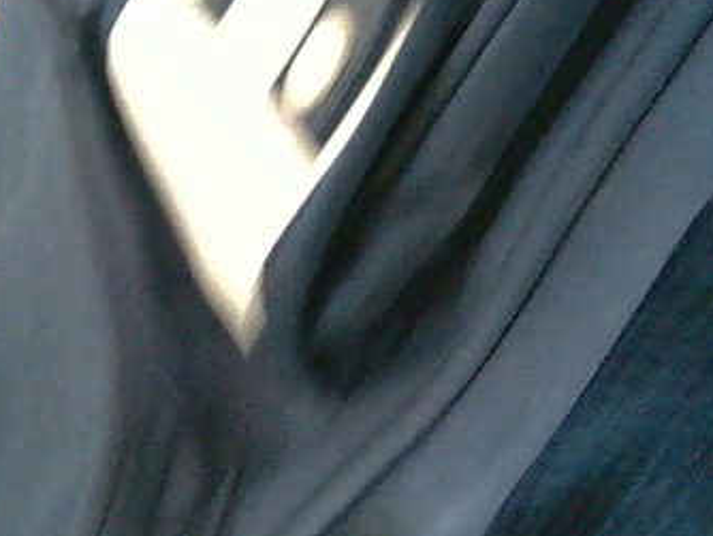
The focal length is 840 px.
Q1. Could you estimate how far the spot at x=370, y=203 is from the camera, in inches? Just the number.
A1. 5

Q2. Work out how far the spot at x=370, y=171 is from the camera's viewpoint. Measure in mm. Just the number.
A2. 129

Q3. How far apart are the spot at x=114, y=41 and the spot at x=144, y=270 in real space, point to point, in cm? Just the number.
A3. 7

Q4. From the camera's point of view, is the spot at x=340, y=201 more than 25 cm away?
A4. No

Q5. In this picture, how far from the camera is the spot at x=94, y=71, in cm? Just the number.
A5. 21

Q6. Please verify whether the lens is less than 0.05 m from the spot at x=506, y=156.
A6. No

